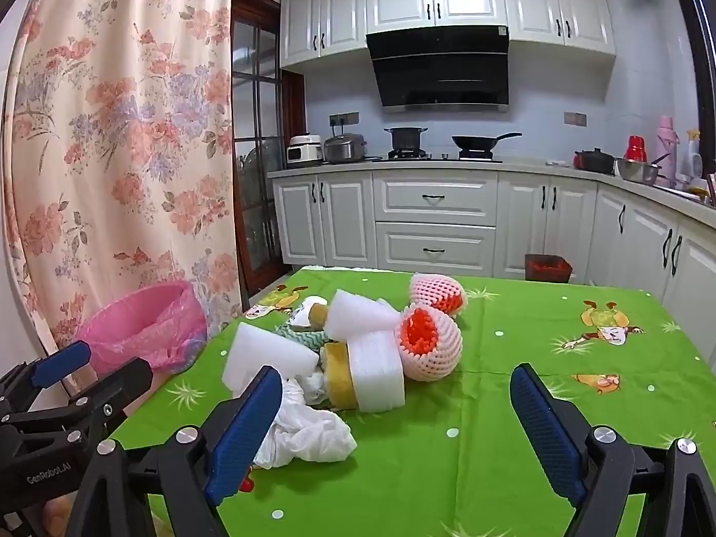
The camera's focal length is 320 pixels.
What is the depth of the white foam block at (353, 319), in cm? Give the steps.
True size ≈ 7.2 cm
Opposite edges: (328, 312), (391, 330)
Size in the image = sqrt((391 - 328)^2 + (330 - 312)^2) = 66 px
Distance = focal length * true size / size in the image = 320 * 7.2 / 66 = 34.9 cm
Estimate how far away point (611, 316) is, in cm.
46.1
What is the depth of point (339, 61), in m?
1.883
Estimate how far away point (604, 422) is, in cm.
26.9
